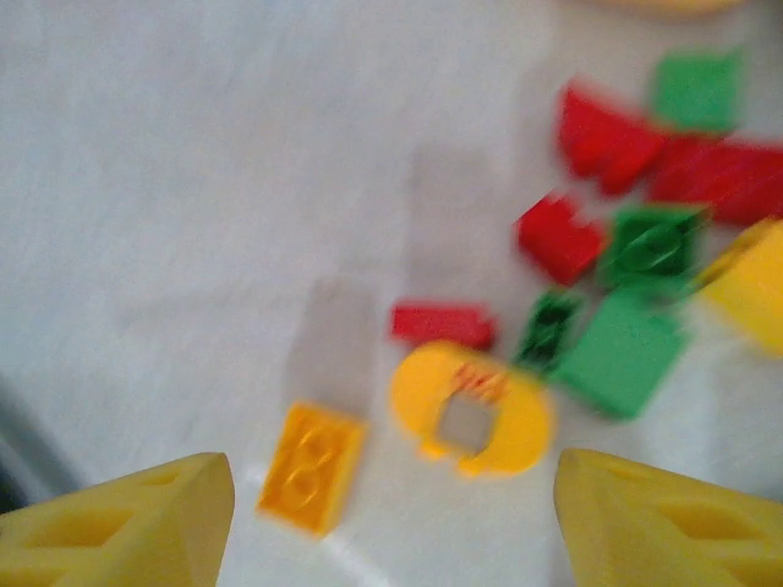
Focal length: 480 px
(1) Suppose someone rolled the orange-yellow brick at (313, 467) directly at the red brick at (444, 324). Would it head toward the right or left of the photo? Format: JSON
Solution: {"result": "right"}
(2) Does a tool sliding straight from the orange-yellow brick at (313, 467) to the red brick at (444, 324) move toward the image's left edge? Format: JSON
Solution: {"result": "no"}
